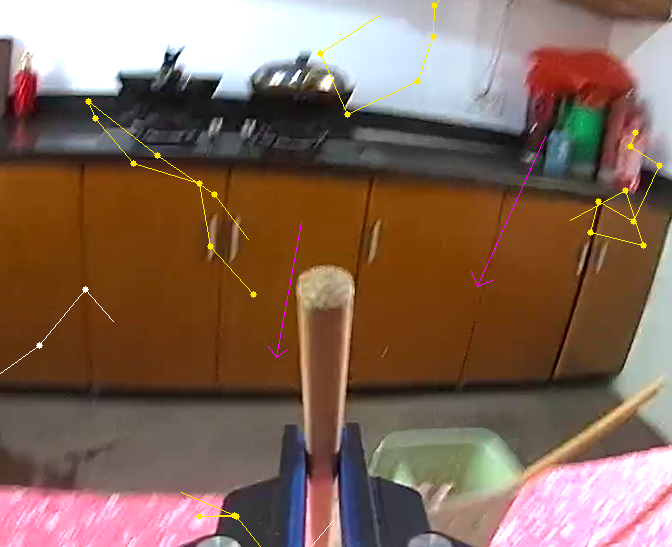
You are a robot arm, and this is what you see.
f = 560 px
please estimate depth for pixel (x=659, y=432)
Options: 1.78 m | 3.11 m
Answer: 1.78 m
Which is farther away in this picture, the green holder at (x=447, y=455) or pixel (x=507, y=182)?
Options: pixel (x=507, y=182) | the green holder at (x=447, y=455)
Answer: pixel (x=507, y=182)
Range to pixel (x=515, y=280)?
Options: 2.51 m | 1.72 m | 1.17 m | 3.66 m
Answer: 1.72 m
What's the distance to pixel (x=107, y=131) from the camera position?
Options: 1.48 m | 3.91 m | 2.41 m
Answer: 1.48 m
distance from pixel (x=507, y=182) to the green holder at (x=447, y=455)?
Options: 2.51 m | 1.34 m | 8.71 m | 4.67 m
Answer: 1.34 m
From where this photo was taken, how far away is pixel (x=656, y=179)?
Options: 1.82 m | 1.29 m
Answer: 1.82 m
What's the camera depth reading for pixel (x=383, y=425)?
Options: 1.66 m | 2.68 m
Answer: 1.66 m
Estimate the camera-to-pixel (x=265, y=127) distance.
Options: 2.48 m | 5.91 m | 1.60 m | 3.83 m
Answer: 1.60 m
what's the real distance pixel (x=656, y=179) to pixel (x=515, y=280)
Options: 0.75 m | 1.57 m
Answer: 0.75 m
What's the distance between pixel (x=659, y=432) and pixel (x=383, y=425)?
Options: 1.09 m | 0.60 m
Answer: 1.09 m
